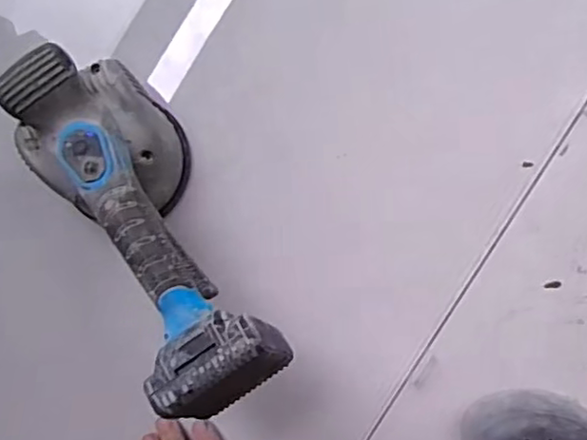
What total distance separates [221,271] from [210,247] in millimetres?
23

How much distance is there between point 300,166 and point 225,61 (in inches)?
4.54

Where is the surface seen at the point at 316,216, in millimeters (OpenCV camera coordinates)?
(20, -4, 571)

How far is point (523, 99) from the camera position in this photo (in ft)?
1.767

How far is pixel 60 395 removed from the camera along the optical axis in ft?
2.659

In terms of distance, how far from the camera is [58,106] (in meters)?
0.476

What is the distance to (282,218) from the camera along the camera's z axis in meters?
0.571

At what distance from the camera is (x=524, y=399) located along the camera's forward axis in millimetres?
500

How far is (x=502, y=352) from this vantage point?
53.5 centimetres

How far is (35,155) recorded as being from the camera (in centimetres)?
50.5

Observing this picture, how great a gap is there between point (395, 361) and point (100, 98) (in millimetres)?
327

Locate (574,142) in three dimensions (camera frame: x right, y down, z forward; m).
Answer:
(0.237, -0.066, 0.533)

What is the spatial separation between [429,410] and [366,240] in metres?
0.154

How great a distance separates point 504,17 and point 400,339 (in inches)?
11.41

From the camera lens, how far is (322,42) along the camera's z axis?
0.567 m

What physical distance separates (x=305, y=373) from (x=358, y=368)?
0.046 metres

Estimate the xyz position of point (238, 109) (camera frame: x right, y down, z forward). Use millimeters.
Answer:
(-50, -99, 565)

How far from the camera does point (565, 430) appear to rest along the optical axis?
0.491m
